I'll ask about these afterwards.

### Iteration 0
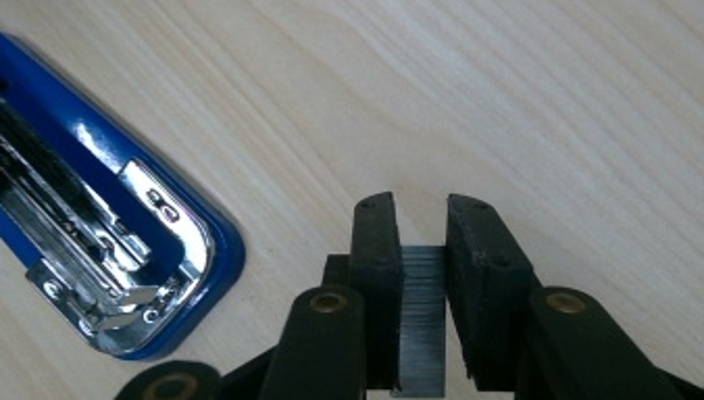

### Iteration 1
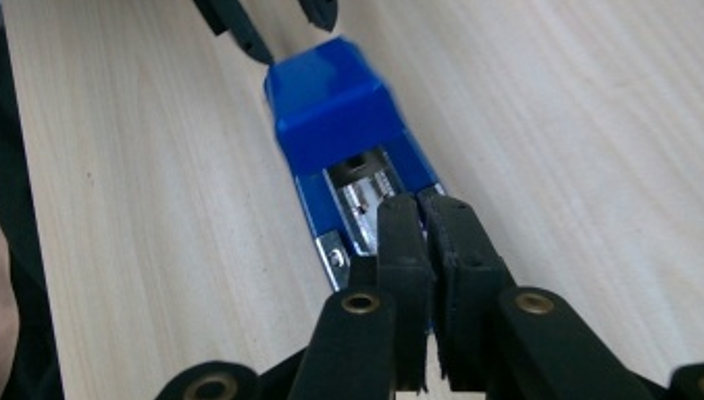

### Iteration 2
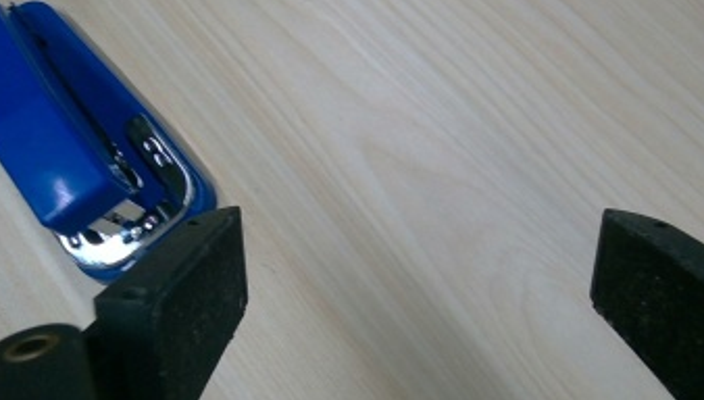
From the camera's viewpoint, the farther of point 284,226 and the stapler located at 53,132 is point 284,226.
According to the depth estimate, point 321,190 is 193 mm from the camera.
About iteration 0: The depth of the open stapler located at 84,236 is 154 mm.
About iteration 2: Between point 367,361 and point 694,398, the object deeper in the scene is point 367,361.
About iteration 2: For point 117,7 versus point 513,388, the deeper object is point 117,7.
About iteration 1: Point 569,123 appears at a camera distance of 189 mm.
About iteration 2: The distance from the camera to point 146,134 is 187 mm.
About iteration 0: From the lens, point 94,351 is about 164 mm away.
